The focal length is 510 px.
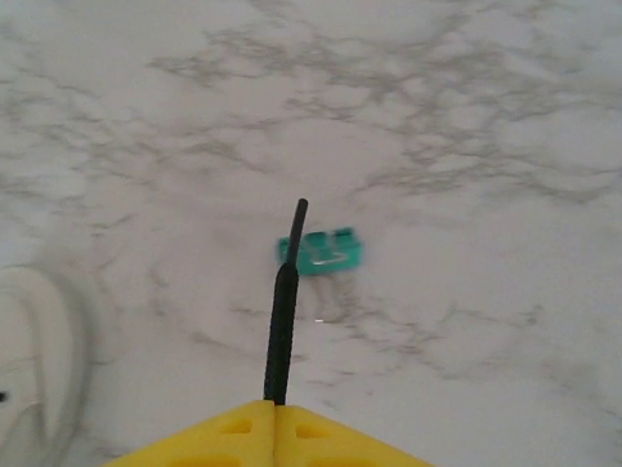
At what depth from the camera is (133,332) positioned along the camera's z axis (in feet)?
1.003

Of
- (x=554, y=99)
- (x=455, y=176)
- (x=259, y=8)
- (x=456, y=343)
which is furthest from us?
(x=259, y=8)

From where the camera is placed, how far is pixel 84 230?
0.334 meters

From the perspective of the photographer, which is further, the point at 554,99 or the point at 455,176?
the point at 554,99

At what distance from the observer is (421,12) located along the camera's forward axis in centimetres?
43.7

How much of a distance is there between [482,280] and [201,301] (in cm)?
18.0

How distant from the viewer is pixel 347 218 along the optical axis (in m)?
0.348

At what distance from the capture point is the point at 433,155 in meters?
0.374

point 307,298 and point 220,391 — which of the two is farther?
point 307,298

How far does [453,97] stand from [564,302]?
0.170 metres

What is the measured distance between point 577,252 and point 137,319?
0.290 metres

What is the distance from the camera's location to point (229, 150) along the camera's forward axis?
1.204ft

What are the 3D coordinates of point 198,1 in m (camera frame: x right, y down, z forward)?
(-0.097, -0.200, 0.432)

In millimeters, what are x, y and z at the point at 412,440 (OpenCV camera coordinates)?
(57, 117, 289)

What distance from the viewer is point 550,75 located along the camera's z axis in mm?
414

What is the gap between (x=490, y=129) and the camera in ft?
1.271

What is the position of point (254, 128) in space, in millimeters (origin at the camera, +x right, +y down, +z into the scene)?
(-43, -78, 377)

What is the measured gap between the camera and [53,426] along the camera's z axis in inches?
9.79

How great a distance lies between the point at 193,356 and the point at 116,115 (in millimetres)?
196

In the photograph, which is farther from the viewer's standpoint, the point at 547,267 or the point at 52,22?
the point at 52,22

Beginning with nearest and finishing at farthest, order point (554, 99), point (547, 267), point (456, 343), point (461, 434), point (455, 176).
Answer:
1. point (461, 434)
2. point (456, 343)
3. point (547, 267)
4. point (455, 176)
5. point (554, 99)

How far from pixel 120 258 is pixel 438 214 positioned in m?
0.216

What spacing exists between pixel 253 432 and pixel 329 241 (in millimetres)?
252
